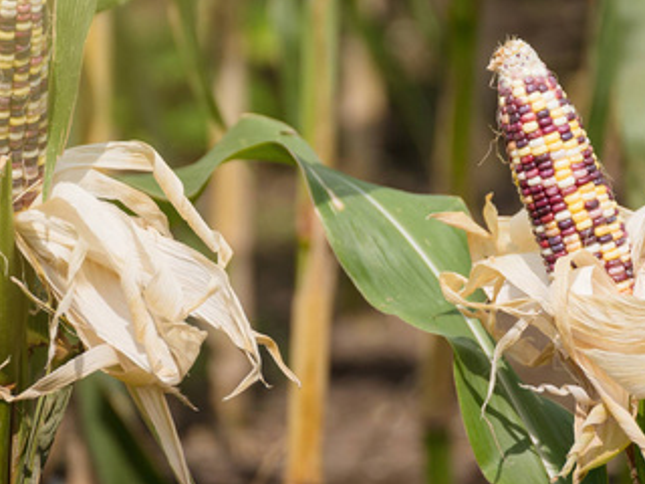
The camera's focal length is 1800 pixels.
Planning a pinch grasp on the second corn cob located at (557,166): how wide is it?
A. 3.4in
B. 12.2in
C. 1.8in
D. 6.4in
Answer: C.
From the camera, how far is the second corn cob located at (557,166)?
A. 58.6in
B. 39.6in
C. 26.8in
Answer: B.
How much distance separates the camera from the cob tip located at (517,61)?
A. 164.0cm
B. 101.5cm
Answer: B.
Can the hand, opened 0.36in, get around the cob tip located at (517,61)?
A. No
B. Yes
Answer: A.
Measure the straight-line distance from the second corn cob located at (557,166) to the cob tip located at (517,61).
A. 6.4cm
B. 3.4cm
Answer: A.
